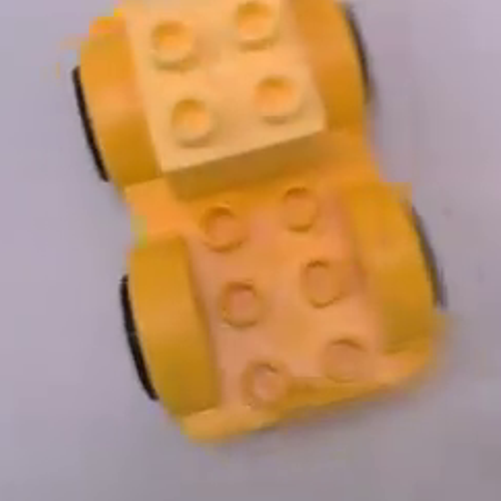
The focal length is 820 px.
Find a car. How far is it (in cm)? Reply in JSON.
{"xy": [272, 284], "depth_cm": 15.9}
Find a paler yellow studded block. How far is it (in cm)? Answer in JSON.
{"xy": [224, 69], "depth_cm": 15.3}
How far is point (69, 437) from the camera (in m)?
0.172
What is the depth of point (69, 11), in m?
0.200
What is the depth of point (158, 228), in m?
0.164
